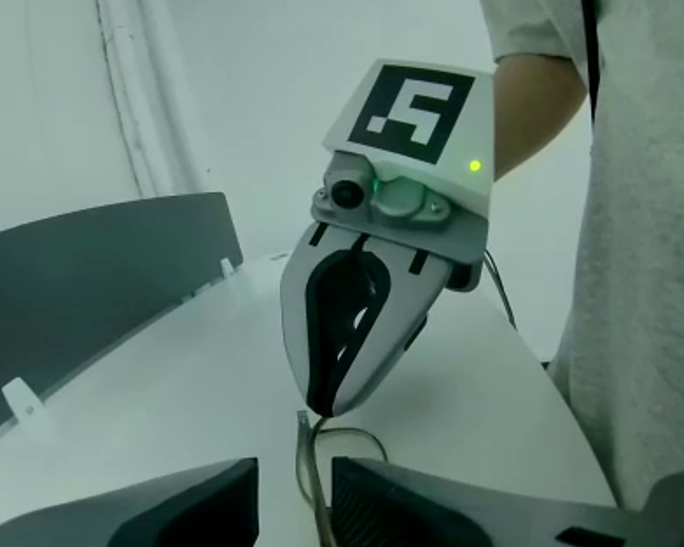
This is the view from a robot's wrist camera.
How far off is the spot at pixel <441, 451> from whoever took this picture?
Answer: 0.130 meters.
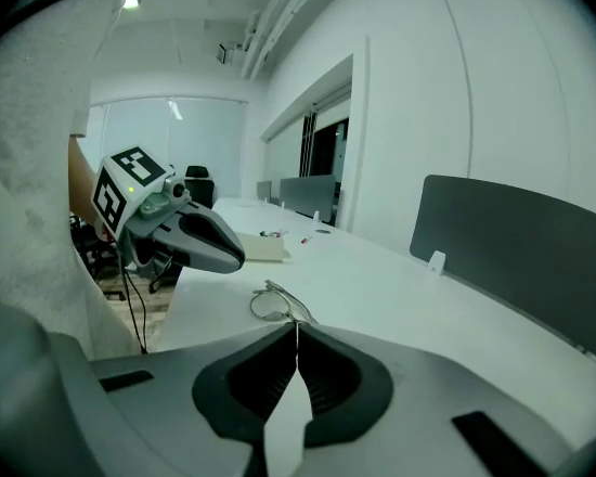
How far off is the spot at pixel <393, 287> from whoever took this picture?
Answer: 0.299 meters.
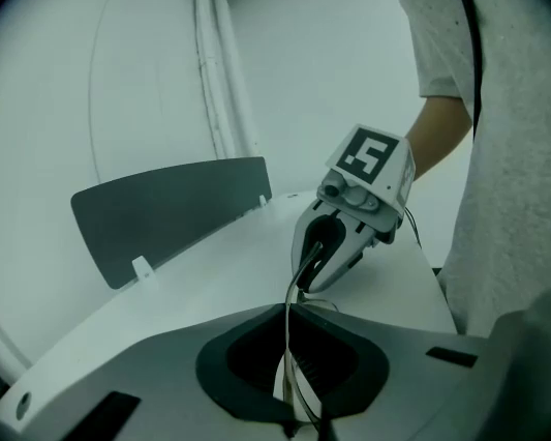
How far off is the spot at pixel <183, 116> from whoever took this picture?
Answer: 0.585 meters.
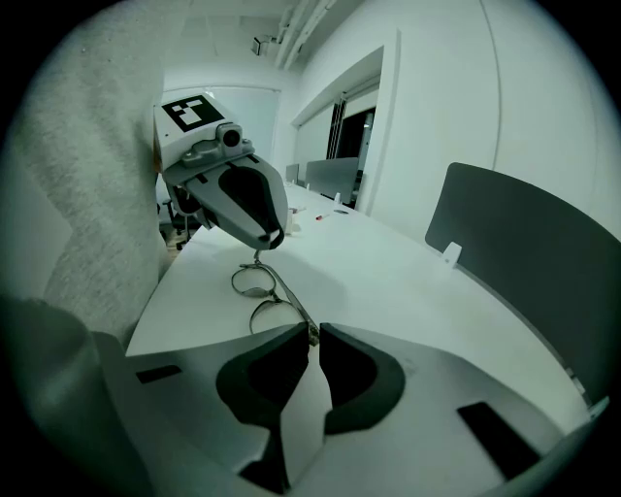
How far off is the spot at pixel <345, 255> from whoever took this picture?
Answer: 0.282 meters.
